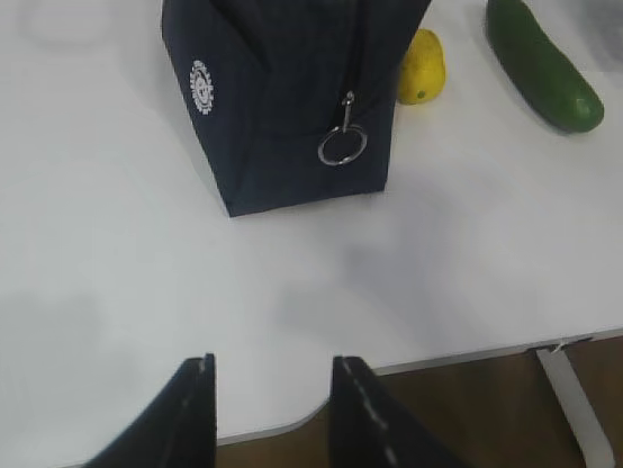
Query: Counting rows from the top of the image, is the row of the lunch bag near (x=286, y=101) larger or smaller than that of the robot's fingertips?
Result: The row number is smaller for the lunch bag near (x=286, y=101).
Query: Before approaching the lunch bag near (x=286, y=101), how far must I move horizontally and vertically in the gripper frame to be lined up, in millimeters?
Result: It's 9 millimeters to the right and 41 millimeters up.
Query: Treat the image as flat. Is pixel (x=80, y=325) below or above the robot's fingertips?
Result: Pixel (x=80, y=325) appears above the robot's fingertips in the image.
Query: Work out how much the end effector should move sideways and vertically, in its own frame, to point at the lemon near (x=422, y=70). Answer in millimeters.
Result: In the end effector's frame, pointing the fingers straight at the lemon near (x=422, y=70) calls for a shift of 119 millimeters to the right and 49 millimeters up.
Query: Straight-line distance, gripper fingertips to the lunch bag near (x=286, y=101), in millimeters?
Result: About 212 millimeters straight-line.
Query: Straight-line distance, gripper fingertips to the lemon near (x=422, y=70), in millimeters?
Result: About 377 millimeters straight-line.
